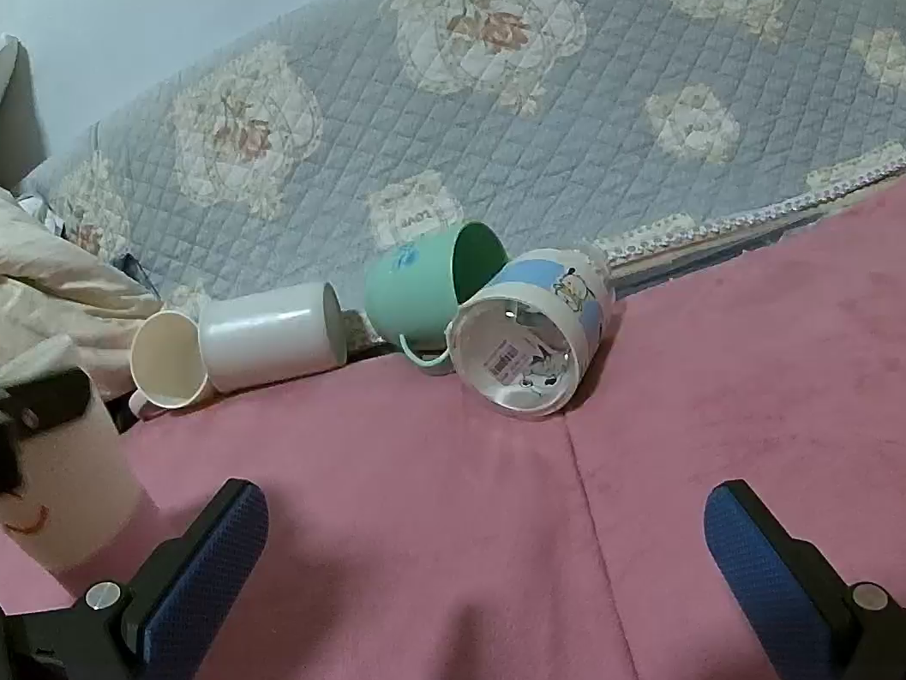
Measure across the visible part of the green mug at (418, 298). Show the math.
Actual span ≈ 9.7 cm
Edge pixels: (395, 342), (459, 224)
Apparent span = √((459 - 395)² + (342 - 224)²) = 134 px
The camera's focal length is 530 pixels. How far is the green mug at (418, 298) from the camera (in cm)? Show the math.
Distance from the camera = focal length · actual span / apparent span = 530 · 9.7 / 134 = 38.4 cm
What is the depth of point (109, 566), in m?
0.148
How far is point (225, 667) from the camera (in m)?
0.154
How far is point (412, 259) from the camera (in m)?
0.365
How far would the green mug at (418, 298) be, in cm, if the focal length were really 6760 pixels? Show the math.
Distance from the camera = focal length · actual span / apparent span = 6760 · 9.7 / 134 = 489.3 cm
